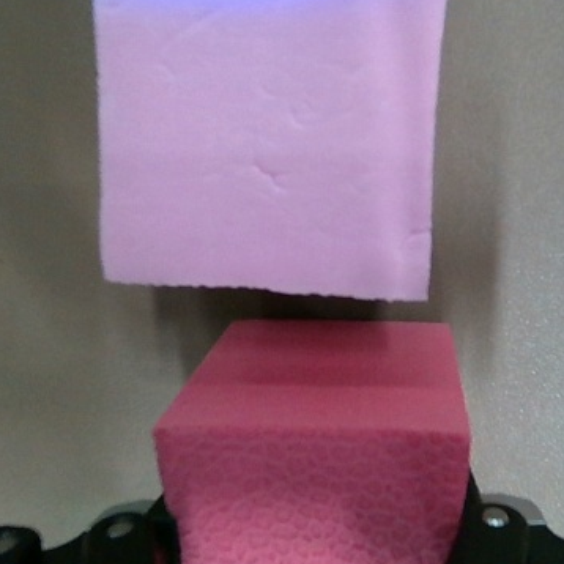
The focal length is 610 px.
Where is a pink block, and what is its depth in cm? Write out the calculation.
Position in the image: (314, 440)
Endpoints: (159, 466), (468, 466)
Size in pixels = 468 - 159 = 309 px
Actual size ≈ 5.8 cm
Distance = focal length * actual size / size in pixels = 610 * 5.8 / 309 = 11.4 cm
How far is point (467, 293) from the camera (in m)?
0.171
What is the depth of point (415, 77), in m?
0.105
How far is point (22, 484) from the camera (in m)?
0.193
